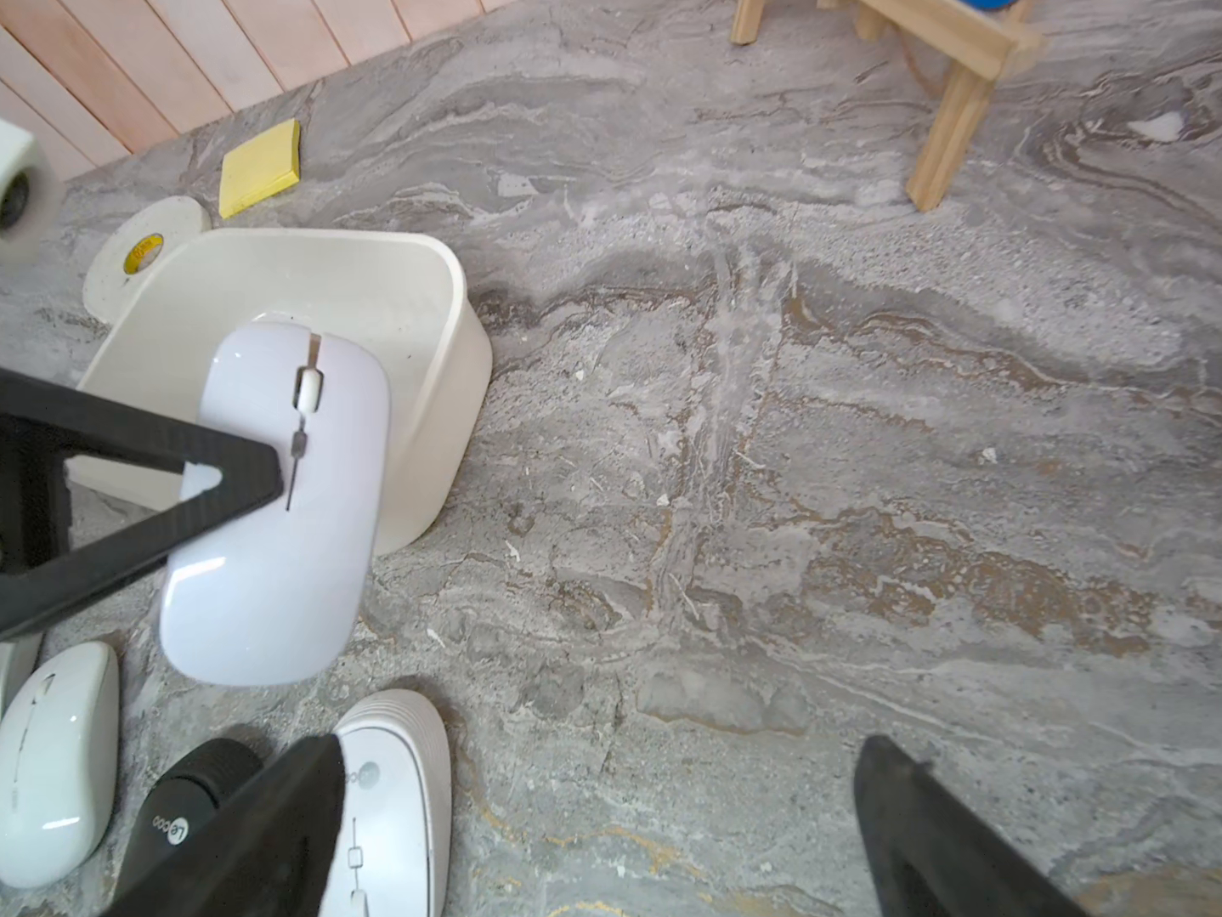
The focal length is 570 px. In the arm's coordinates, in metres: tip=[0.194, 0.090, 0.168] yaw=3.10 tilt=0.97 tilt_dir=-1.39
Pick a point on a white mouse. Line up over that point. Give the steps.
White mouse: at (49, 767)
Spot straight below the gripper: (719, 757)
Offset right in the picture ≈ -0.326 m
Offset up in the picture ≈ -0.010 m
Picture right, in the arm's axes = (cos(yaw), sin(yaw)) = (cos(3.10), sin(3.10)) = (-0.999, 0.042)
Picture up, in the arm's axes = (-sin(yaw), cos(yaw)) = (-0.042, -0.999)
Move = offset right · picture right + offset up · picture up = -0.326 · (-0.999, 0.042) + (-0.010) · (-0.042, -0.999) = (0.326, -0.004) m
Target = tip + move = (0.194, 0.090) + (0.326, -0.004) = (0.520, 0.086) m
Distance to move = √(0.326² + (-0.004)²) = 0.326 m
Lined up before the move (within 0.02 m)? 0.326 ≥ 0.02, so no
